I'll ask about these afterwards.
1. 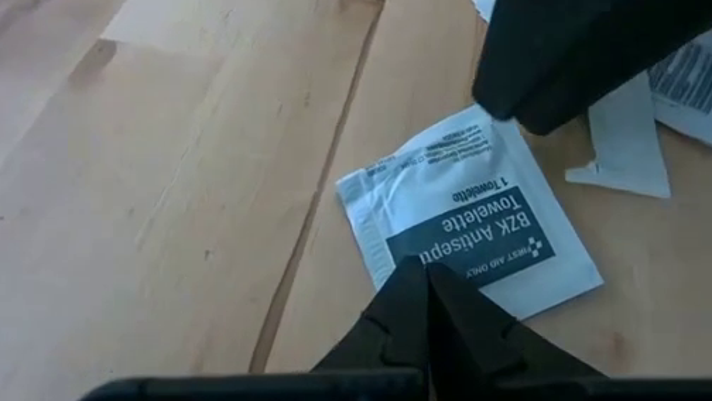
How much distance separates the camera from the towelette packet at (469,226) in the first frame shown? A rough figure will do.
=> I'd estimate 0.11 meters.
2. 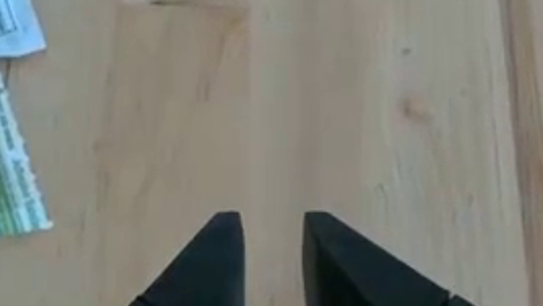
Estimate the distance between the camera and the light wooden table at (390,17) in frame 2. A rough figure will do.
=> I'd say 0.23 meters.
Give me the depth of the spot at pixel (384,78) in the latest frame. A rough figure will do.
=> Somewhere near 0.22 meters.
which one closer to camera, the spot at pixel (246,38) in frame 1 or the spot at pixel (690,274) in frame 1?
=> The spot at pixel (690,274) in frame 1 is nearer.
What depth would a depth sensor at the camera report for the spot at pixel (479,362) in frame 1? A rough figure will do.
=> Its depth is about 0.06 meters.
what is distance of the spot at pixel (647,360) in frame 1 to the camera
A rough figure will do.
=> 0.10 meters from the camera.
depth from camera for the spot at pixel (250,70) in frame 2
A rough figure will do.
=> About 0.22 meters.
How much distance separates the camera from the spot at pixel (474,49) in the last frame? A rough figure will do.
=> I'd say 0.23 meters.
